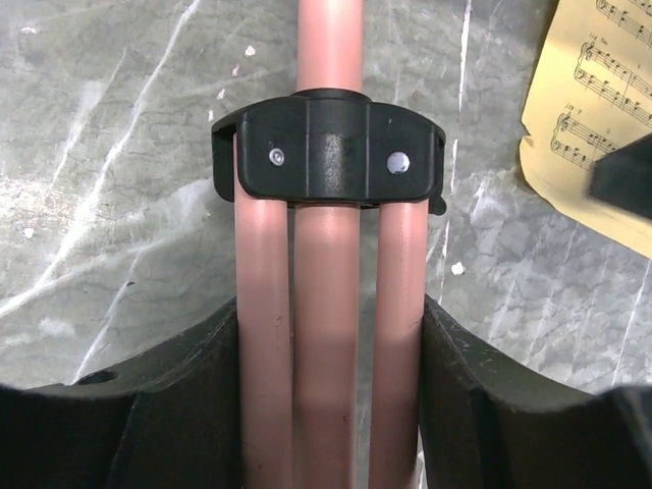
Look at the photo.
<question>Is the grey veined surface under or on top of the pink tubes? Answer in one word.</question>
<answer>under</answer>
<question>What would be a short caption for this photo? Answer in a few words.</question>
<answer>Pink tubes joined by black collar</answer>
<question>Estimate how far from the lens point [218, 432] is. (in mm) No need to be exact. Don't use digits.</question>
<answer>One hundred millimetres</answer>
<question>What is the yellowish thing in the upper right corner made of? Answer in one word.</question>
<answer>paper</answer>
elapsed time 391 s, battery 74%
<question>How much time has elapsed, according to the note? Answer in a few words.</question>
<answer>391 s</answer>
<question>the depth at point [237, 243] (mm)? No need to be exact. Don't use digits.</question>
<answer>One hundred thirteen millimetres</answer>
